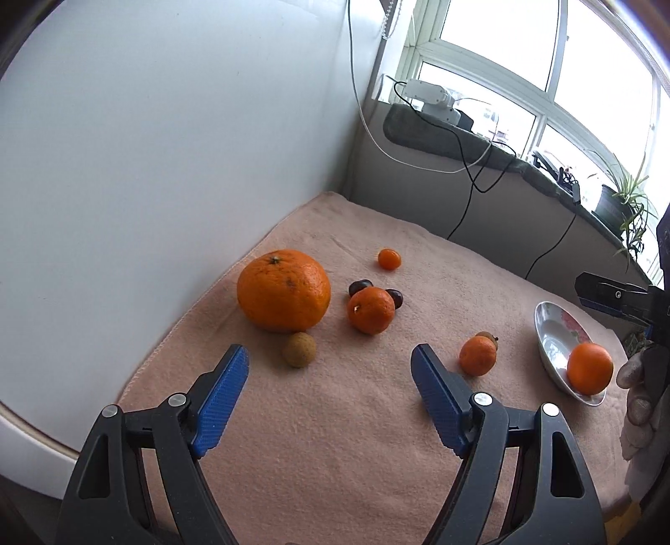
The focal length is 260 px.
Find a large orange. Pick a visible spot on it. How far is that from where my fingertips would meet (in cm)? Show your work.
Where the fingertips would meet: pixel (329, 346), depth ≈ 13.1 cm
Large orange: pixel (284, 286), depth ≈ 17.6 cm
Ahead = object depth − fingertip depth = 17.6 − 13.1 = 4.5 cm
Right of the fingertips ≈ -3.1 cm
Down from the fingertips ≈ -3.0 cm
Distance = √(ahead² + right² + down²) = √(4.5² + (-3.1)² + (-3.0)²) = 6.2 cm
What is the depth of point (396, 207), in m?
0.548
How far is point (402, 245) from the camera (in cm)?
35.6
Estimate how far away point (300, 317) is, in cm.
18.3
